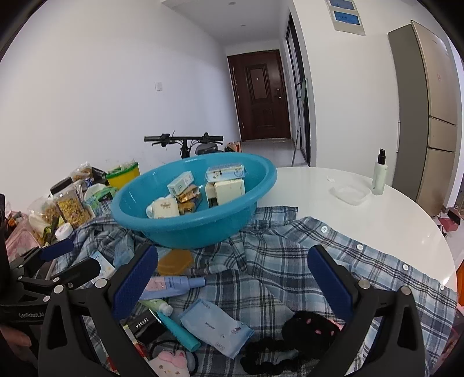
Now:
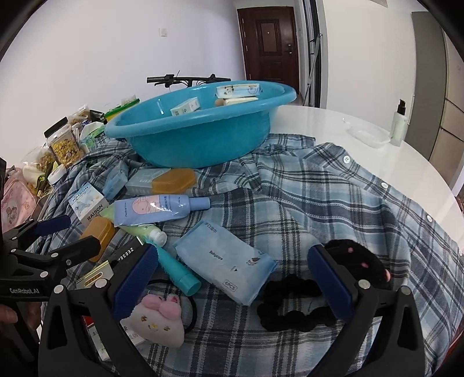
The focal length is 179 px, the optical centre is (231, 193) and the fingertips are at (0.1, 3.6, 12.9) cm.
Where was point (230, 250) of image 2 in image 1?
[220, 322]
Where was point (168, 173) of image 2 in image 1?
[170, 256]
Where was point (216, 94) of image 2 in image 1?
[207, 179]
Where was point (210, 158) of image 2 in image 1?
[204, 241]
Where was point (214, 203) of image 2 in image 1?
[208, 282]
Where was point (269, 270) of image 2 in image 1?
[247, 336]
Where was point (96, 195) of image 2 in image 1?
[108, 266]
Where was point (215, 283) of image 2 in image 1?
[210, 344]
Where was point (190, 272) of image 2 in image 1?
[192, 336]
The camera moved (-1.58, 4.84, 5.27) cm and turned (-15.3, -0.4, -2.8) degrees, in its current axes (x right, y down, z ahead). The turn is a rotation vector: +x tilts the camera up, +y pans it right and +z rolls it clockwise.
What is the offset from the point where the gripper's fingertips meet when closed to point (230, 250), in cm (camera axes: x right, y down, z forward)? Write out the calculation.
Same point in image 1: (220, 322)
Lens distortion: too large to triangulate
Depth by eye ≈ 13.6 cm
Right of the camera ≈ -0.1 cm
Down from the camera ≈ 4.5 cm
From the fingertips = (right, down, depth) − fingertips = (-0.1, 4.5, 13.6) − (0.1, 3.6, 12.9) = (-0.2, 0.9, 0.7) cm
If I closed now, would that point be between the fingertips? yes
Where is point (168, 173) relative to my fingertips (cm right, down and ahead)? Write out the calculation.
Same point in image 1: (170, 256)
Lens distortion: too large to triangulate
Depth by eye ≈ 23.1 cm
Right of the camera ≈ -8.6 cm
Down from the camera ≈ -2.7 cm
From the fingertips = (right, down, depth) − fingertips = (-8.6, -2.7, 23.1) − (0.1, 3.6, 12.9) = (-8.7, -6.3, 10.2) cm
If I closed now, would that point be between the fingertips? no
